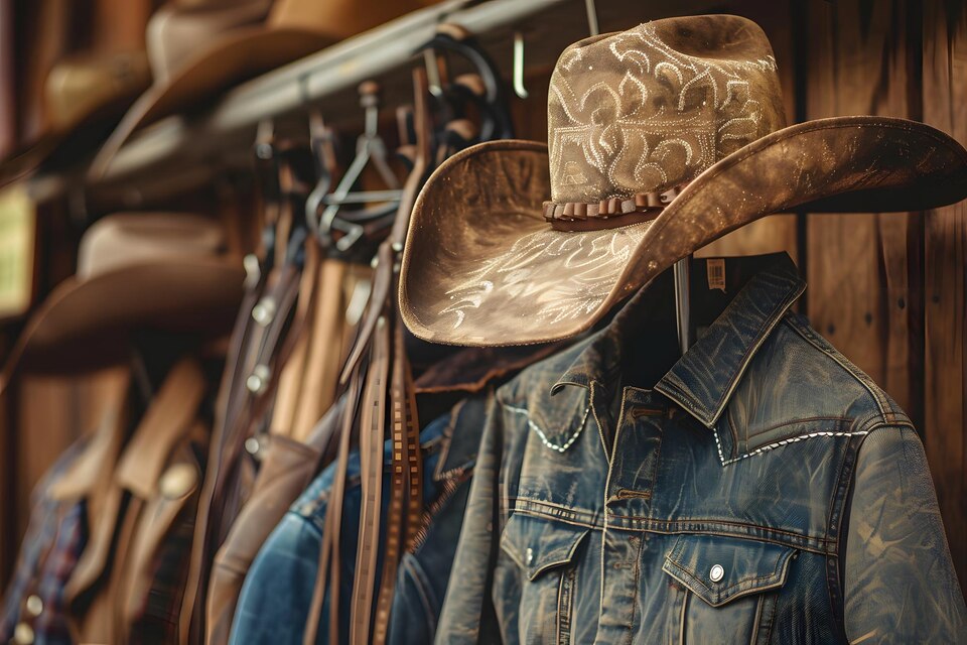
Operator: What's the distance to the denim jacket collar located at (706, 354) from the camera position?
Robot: 3.9 ft
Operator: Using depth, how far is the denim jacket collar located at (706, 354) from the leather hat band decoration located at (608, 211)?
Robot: 0.5 ft
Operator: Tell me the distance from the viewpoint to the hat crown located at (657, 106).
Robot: 3.7 ft
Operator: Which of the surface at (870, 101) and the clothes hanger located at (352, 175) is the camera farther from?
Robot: the clothes hanger located at (352, 175)
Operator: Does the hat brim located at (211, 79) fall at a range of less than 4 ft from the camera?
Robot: no
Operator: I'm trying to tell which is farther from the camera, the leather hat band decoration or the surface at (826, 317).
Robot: the surface at (826, 317)
